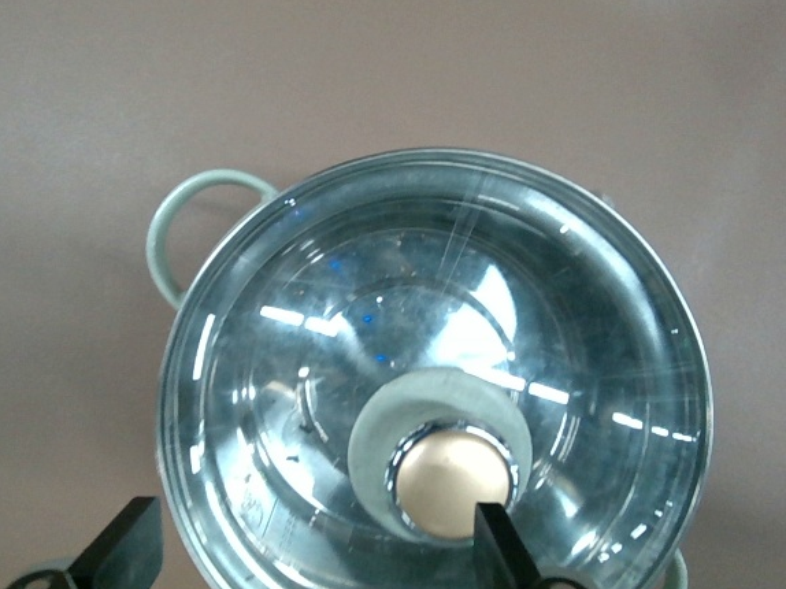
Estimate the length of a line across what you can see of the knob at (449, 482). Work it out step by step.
Real span ≈ 3.5 cm
Edges: (410, 519), (491, 445)
Span in the image = √((491 − 410)² + (519 − 445)²) = 110 px
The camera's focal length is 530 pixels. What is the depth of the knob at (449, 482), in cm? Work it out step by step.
Depth = focal length × real span / span in the image = 530 × 3.5 / 110 = 16.9 cm
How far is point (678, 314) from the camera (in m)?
0.221
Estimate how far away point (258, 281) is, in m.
0.244
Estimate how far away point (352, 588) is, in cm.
25.8
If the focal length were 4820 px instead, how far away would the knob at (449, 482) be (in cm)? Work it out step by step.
Depth = focal length × real span / span in the image = 4820 × 3.5 / 110 = 153.4 cm
